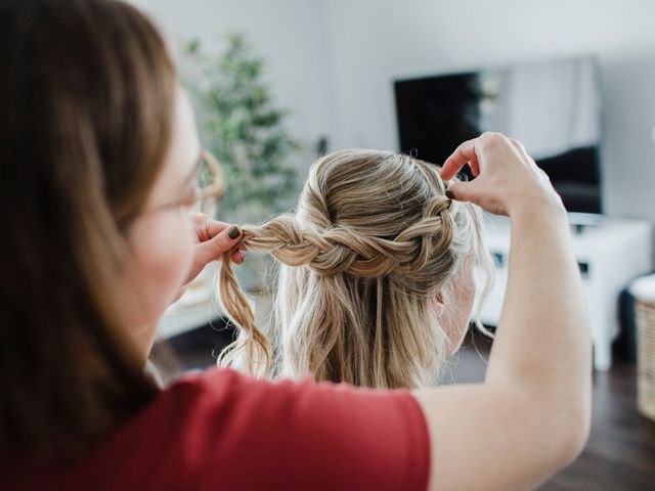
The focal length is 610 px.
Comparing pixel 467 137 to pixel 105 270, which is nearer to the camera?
pixel 105 270

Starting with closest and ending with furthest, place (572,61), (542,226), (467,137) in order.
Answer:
(542,226) → (572,61) → (467,137)

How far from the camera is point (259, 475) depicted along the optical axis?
0.43m

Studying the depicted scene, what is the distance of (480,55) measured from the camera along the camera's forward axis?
3148mm

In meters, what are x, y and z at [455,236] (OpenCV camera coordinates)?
(0.19, -0.01, 0.92)

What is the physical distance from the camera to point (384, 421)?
449 millimetres

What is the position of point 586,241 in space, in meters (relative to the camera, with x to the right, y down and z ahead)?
(1.07, -0.01, 2.51)

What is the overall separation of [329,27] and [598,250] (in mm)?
2306

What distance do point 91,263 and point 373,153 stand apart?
0.58 meters

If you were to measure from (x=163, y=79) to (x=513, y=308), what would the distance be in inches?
13.9

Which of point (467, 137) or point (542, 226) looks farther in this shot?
point (467, 137)

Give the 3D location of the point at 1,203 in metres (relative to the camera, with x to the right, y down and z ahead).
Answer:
(-0.20, -0.03, 0.38)

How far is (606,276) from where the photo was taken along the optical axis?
250 cm

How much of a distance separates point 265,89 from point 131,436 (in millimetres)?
2957

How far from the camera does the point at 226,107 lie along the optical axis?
3162 mm

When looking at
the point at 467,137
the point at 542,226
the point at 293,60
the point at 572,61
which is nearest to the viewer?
the point at 542,226

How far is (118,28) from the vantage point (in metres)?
0.43

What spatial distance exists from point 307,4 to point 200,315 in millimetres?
2035

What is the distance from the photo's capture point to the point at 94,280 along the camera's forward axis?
16.0 inches

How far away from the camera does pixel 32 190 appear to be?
15.2 inches

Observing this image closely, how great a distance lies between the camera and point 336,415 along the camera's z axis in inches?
17.7

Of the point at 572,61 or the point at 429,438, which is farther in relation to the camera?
the point at 572,61

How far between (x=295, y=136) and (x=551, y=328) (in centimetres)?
344
